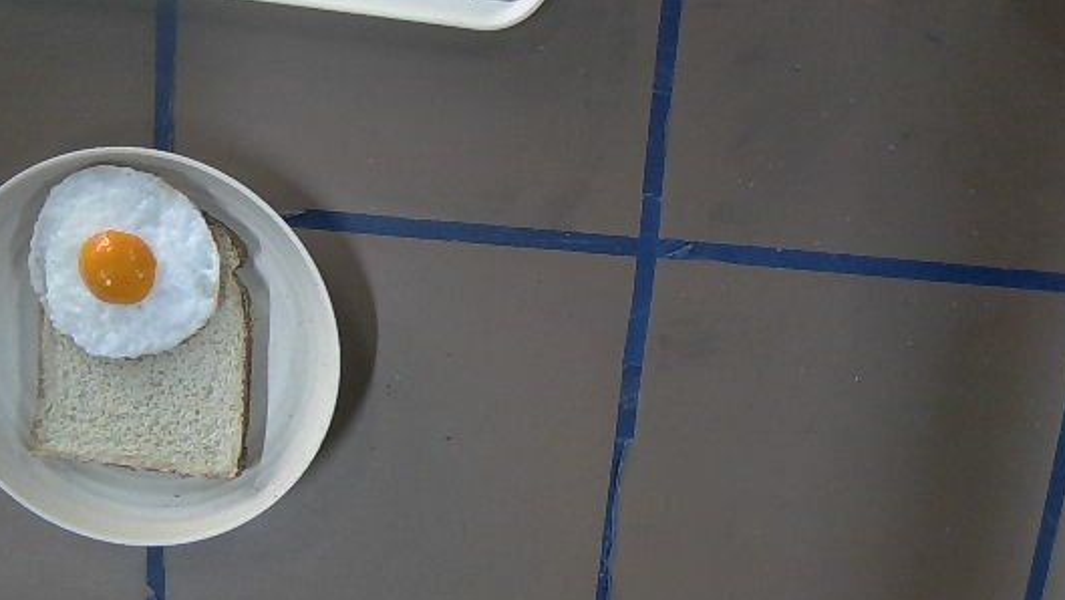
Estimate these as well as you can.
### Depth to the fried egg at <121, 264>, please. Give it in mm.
442 millimetres.

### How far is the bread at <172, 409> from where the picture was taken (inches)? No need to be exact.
18 inches.

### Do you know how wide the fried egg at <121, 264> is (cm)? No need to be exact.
9 centimetres.

